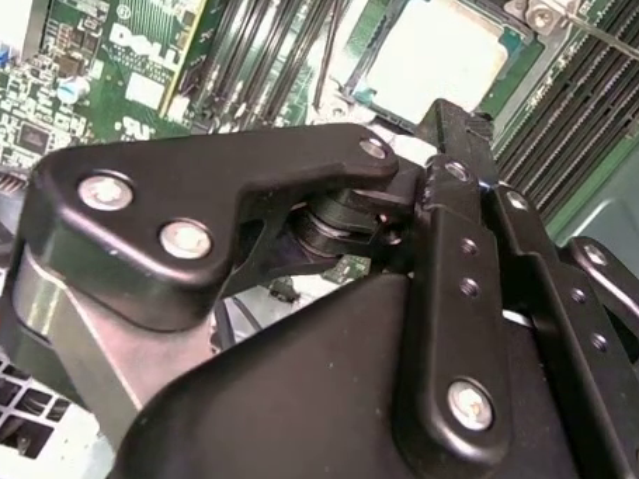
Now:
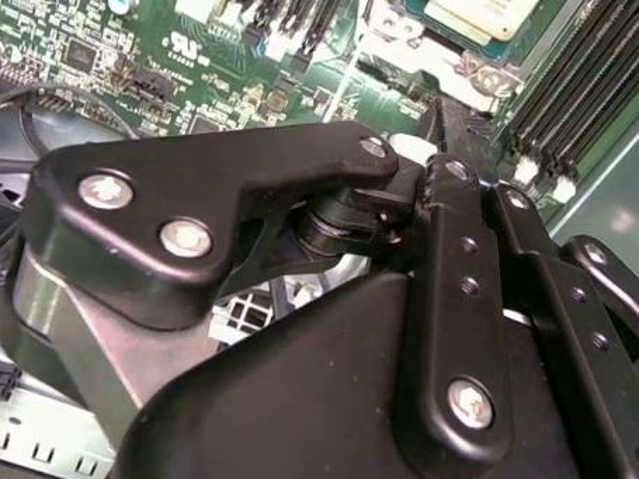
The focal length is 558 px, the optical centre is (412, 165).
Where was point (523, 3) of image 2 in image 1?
[472, 92]
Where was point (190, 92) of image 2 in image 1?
hidden
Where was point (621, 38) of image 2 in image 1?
[572, 124]
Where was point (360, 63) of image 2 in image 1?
hidden
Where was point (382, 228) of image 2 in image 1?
on the gripper
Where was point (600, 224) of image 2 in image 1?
hidden
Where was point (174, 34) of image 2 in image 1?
[126, 119]
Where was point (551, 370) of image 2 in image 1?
on the gripper
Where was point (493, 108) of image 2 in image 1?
hidden
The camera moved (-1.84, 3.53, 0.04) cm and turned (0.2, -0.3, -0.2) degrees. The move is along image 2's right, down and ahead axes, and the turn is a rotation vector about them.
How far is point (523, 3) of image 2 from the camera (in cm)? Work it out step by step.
In image 1: (472, 92)
Lens distortion: small
Without the rotation = (472, 92) rotated by (-0.2, 0.3, 0.2) degrees = (475, 94)
Parallax in y = 94 - 3 = 91 px
Pixels from centre = 94 - 165 = -71 px
Depth = (focal length · move down - pixels from centre · move ahead) / parallax = (558 · 3.53 - (-71) · 0.04) / 91 = (1969.74 - (-2.84)) / 91 = 1972.58 / 91 = 21.7 cm
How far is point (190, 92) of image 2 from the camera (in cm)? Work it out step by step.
In image 1: hidden, so can't triangulate
Depth ≈ 24.1 cm
